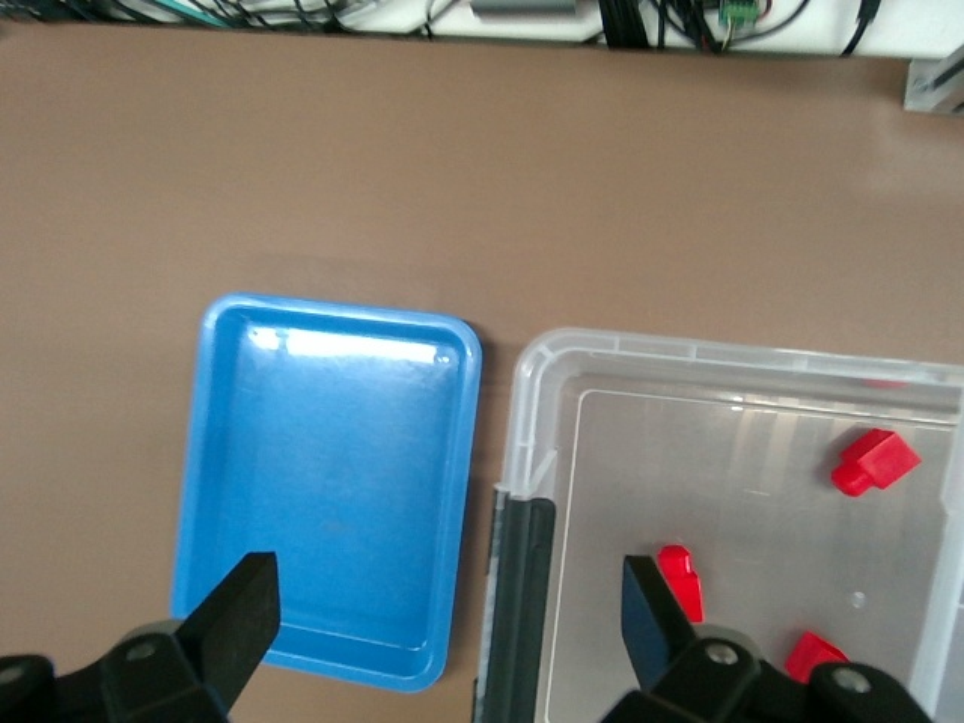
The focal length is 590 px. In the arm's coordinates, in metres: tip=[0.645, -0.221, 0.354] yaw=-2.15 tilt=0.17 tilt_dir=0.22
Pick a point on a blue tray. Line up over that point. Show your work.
Blue tray: at (333, 417)
Spot straight below the gripper: (509, 479)
Gap right in the picture ≈ -0.180 m
Gap up in the picture ≈ 0.030 m
Picture right, in the arm's axes = (cos(yaw), sin(yaw)) = (cos(-2.15), sin(-2.15)) = (-0.547, -0.837)
Picture up, in the arm's axes = (-sin(yaw), cos(yaw)) = (0.837, -0.547)
Move = gap right * picture right + gap up * picture up = -0.180 * (-0.547, -0.837) + 0.030 * (0.837, -0.547) = (0.124, 0.134) m
Goal = tip + move = (0.645, -0.221) + (0.124, 0.134) = (0.769, -0.087) m
Distance to move = sqrt(0.124^2 + 0.134^2) = 0.183 m
Already lined up (within 0.02 m)? 0.183 >= 0.02, so no
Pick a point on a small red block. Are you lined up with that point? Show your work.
Small red block: at (811, 651)
Spot straight below the gripper: (509, 479)
Gap right in the picture ≈ 0.226 m
Gap up in the picture ≈ -0.163 m
Picture right, in the arm's axes = (cos(yaw), sin(yaw)) = (cos(-2.15), sin(-2.15)) = (-0.547, -0.837)
Picture up, in the arm's axes = (-sin(yaw), cos(yaw)) = (0.837, -0.547)
Move = gap right * picture right + gap up * picture up = 0.226 * (-0.547, -0.837) + (-0.163) * (0.837, -0.547) = (-0.260, -0.100) m
Goal = tip + move = (0.645, -0.221) + (-0.260, -0.100) = (0.385, -0.321) m
Distance to move = sqrt((-0.260)^2 + (-0.100)^2) = 0.279 m
Lined up (within 0.02 m)? 0.279 >= 0.02, so no
